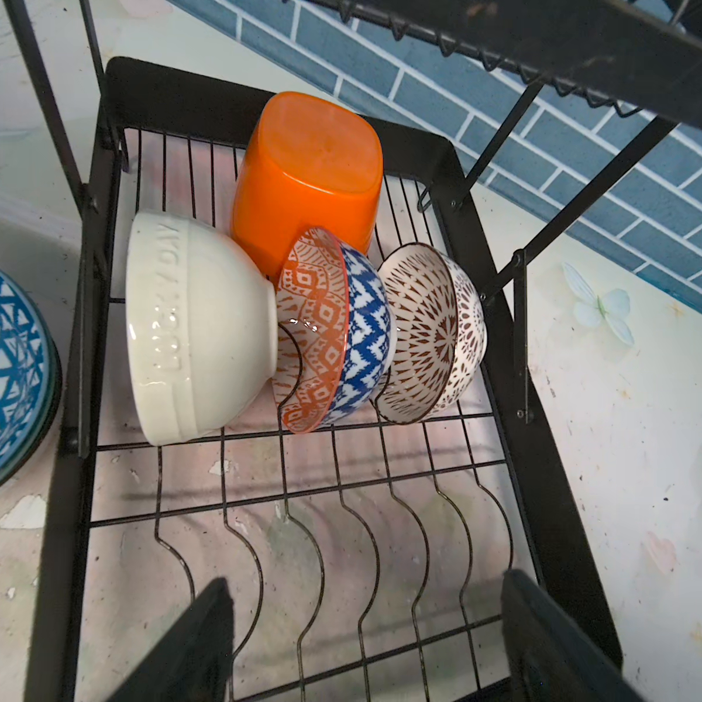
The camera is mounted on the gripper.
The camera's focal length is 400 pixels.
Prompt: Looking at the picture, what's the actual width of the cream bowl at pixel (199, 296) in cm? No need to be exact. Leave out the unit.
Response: 7

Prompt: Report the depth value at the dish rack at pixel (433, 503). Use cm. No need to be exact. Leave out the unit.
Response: 30

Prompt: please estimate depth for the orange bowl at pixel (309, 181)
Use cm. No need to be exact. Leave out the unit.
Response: 24

